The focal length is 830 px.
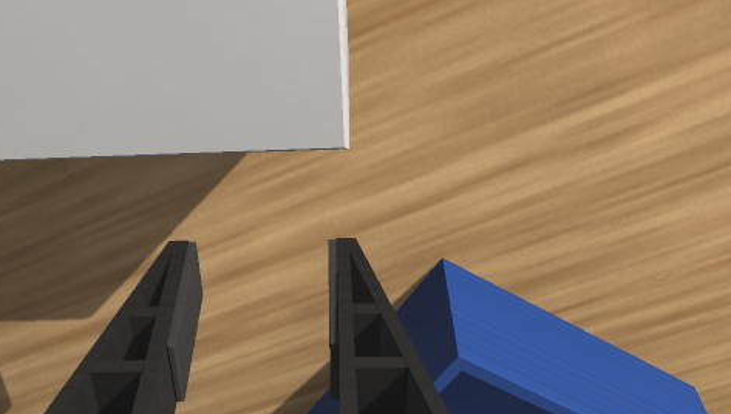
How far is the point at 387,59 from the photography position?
17.1 centimetres

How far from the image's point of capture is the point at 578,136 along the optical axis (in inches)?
7.18

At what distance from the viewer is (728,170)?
0.19m

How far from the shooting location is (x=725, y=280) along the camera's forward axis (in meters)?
0.21

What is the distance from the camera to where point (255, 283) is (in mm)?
204

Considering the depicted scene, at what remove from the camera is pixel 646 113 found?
0.18 metres

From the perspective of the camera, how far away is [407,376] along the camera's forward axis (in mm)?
123

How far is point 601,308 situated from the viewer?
0.21m
